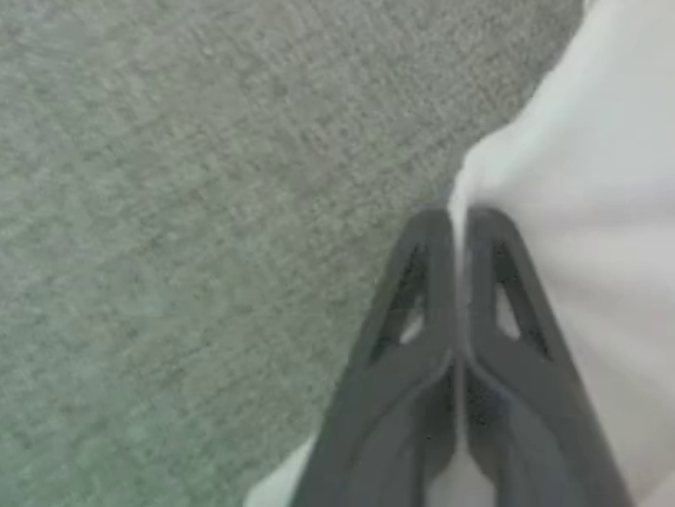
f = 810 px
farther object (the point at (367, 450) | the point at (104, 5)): point at (104, 5)
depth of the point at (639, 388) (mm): 99
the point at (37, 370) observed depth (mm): 109
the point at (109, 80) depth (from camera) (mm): 111
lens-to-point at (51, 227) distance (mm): 110
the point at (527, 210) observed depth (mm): 101
